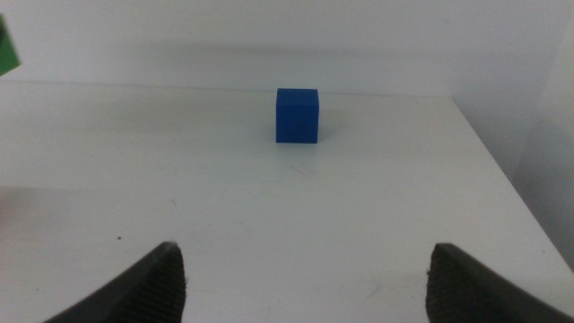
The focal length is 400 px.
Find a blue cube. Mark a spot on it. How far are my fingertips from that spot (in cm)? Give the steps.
Where the fingertips would meet: pixel (306, 273), depth ≈ 11.9 cm
Blue cube: pixel (298, 116), depth ≈ 47.3 cm
Forward = object depth − fingertip depth = 47.3 − 11.9 = 35.4 cm
Right of the fingertips ≈ 1.3 cm
Down from the fingertips ≈ -8.8 cm
Straight-line distance = √(forward² + right² + down²) = √(35.4² + 1.3² + (-8.8)²) = 36.5 cm
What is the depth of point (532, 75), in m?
0.61
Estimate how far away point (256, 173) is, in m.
0.44
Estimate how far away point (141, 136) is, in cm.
50.5
